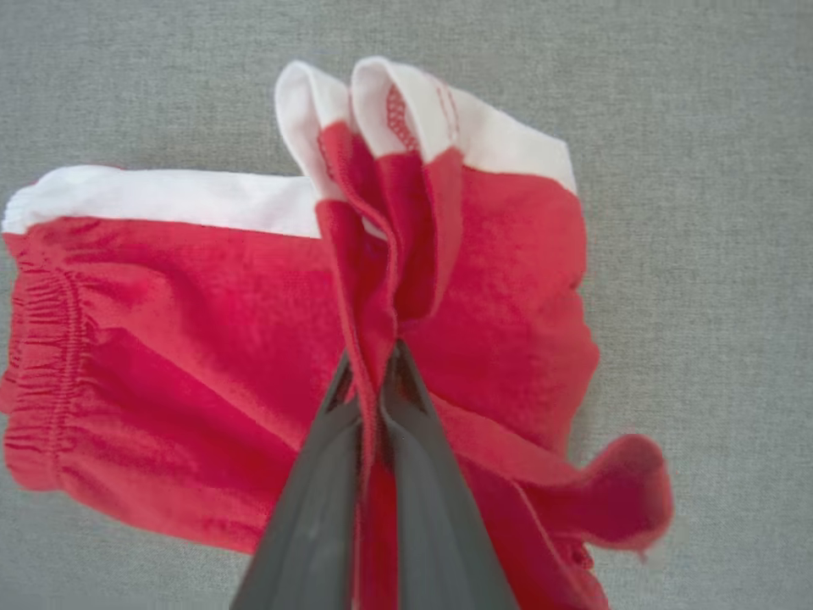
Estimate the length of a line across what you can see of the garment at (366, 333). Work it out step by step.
Real size ≈ 21.6 cm
Edges: (12, 333), (589, 333)
Size in pixels = 589 - 12 = 577 px
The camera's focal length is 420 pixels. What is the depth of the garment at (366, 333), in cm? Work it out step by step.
Depth = focal length × real size / size in pixels = 420 × 21.6 / 577 = 15.7 cm
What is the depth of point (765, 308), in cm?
15.7
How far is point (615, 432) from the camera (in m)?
0.164
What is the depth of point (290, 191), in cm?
14.7
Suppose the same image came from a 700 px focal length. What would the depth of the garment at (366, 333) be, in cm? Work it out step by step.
Depth = focal length × real size / size in pixels = 700 × 21.6 / 577 = 26.2 cm
